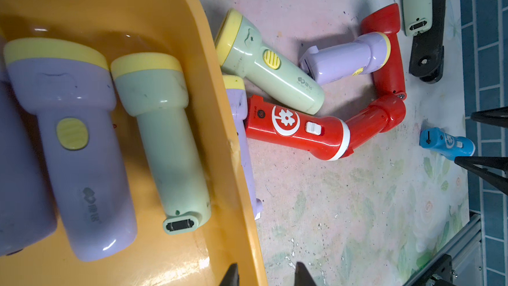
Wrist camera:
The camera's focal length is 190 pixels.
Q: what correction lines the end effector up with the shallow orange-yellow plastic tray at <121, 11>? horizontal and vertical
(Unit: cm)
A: Adjust 10.3 cm to the left and 11.2 cm up.
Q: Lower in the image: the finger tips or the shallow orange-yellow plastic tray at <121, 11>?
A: In the image, the finger tips appear lower than the shallow orange-yellow plastic tray at <121, 11>.
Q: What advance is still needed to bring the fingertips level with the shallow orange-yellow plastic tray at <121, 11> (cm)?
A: Estimated 10.4 cm.
